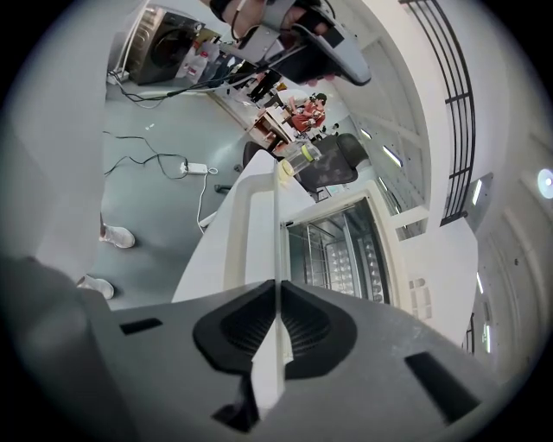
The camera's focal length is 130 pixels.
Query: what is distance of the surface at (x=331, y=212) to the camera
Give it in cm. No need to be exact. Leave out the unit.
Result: 29
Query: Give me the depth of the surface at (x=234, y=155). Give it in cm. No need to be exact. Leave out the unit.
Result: 145
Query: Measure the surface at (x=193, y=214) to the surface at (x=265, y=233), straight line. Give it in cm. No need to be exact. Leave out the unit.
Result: 81
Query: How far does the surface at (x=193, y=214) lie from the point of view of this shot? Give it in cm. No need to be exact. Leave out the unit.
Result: 89
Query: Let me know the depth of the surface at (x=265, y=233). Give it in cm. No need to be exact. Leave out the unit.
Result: 34
